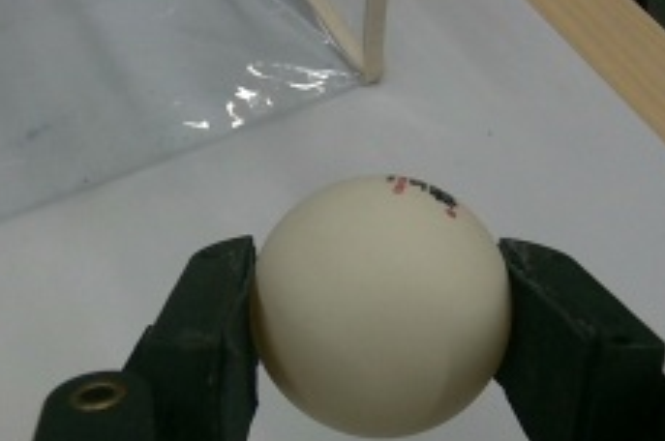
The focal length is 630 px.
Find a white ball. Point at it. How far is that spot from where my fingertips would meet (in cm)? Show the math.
Where the fingertips would meet: pixel (374, 288), depth ~ 11.2 cm
White ball: pixel (381, 303), depth ~ 8.0 cm
Forward = object depth - fingertip depth = 8.0 - 11.2 = -3.2 cm
Right of the fingertips ~ -0.1 cm
Down from the fingertips ~ 0.0 cm
Distance = sqrt(forward**2 + right**2 + down**2) = sqrt((-3.2)**2 + (-0.1)**2 + 0.0**2) = 3.2 cm
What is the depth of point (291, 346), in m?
0.085
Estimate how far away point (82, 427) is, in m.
0.064
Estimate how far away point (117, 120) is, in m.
0.287
